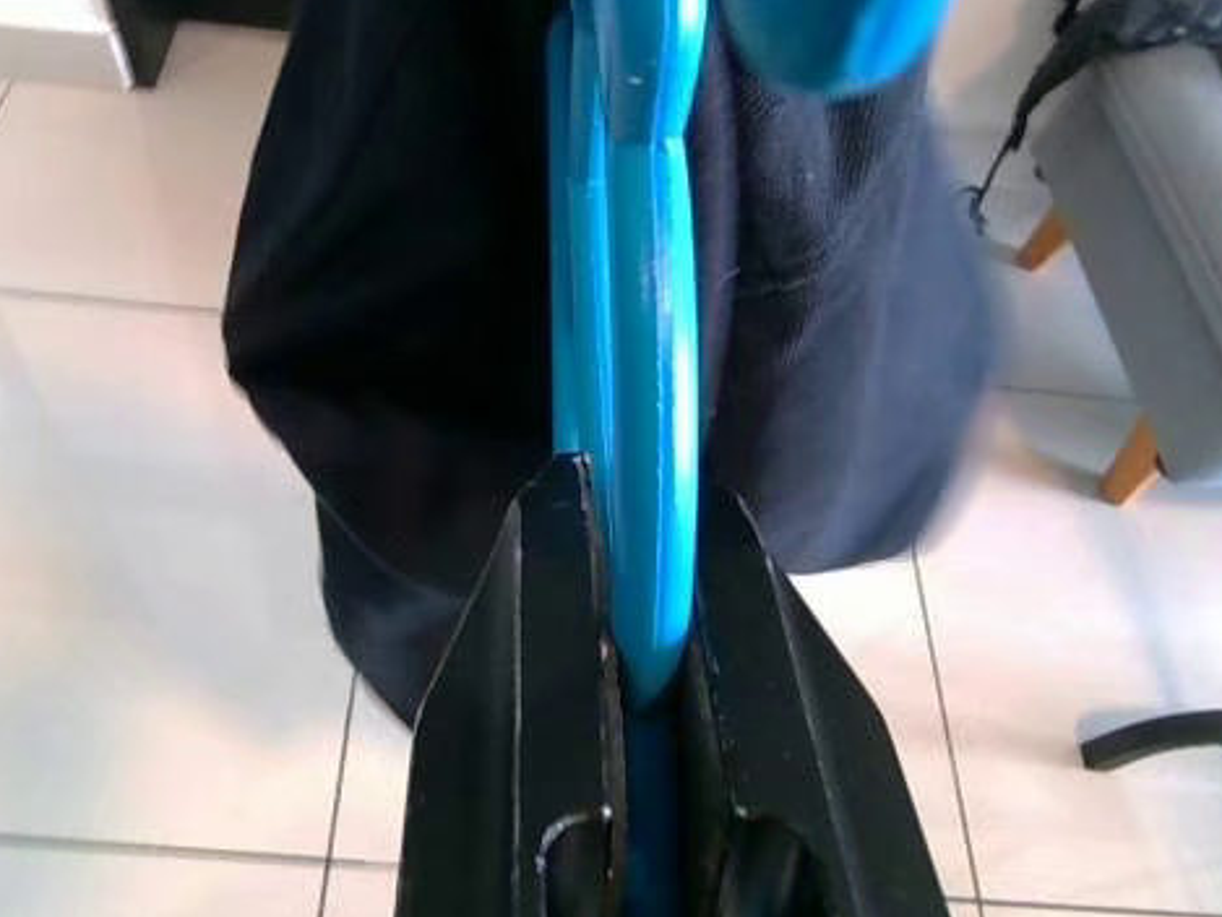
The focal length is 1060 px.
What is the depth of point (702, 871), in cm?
6.8
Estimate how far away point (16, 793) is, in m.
0.85
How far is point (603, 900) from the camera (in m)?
0.06
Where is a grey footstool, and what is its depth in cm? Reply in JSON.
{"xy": [1212, 214], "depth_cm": 90.4}
